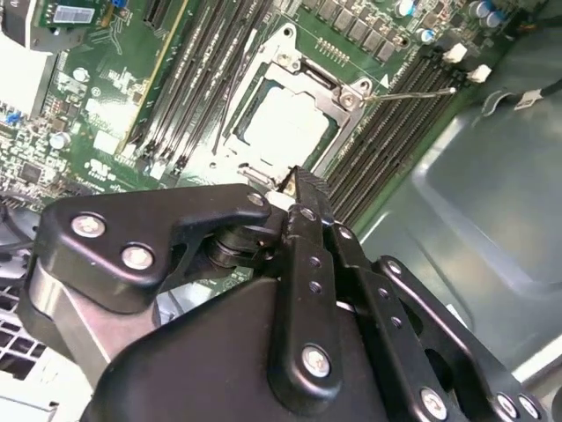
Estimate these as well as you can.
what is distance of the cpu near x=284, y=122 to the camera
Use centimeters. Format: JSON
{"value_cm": 21.8}

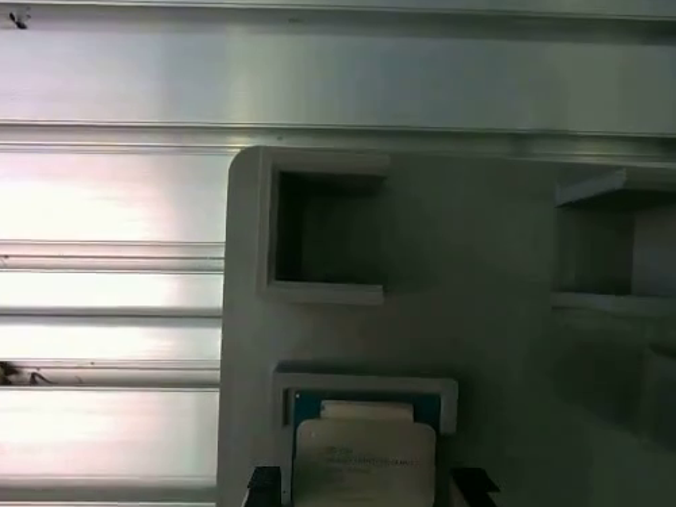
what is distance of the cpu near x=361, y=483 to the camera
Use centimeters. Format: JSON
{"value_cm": 15.9}

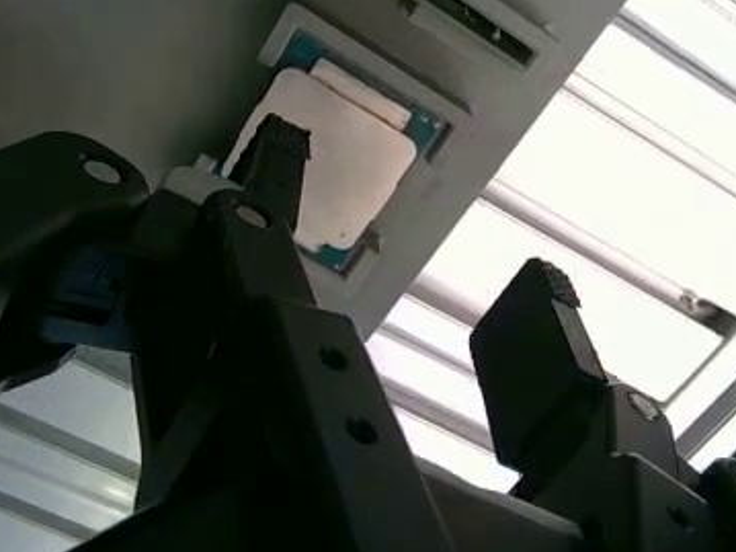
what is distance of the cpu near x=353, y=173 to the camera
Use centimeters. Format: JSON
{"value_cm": 22.0}

